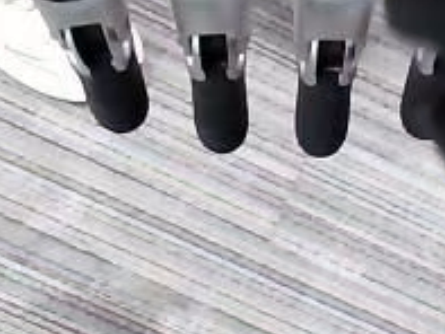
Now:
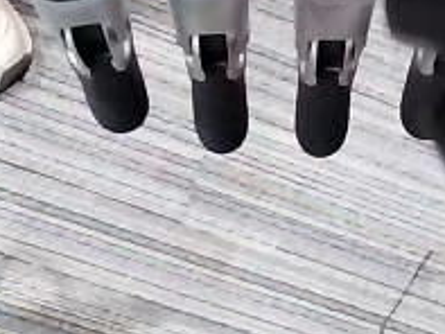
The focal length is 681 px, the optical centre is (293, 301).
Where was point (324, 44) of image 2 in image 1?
on the gripper
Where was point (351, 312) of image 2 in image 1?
out of view
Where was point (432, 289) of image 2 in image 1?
out of view
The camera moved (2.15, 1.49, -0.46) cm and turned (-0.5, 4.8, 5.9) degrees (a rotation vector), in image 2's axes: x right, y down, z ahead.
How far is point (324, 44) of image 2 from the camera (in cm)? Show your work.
Match in image 1: it moves with the camera, so can't triangulate
Depth ≈ 16.5 cm
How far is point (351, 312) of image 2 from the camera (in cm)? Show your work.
Match in image 1: out of view, so can't triangulate
Depth ≈ 60.6 cm
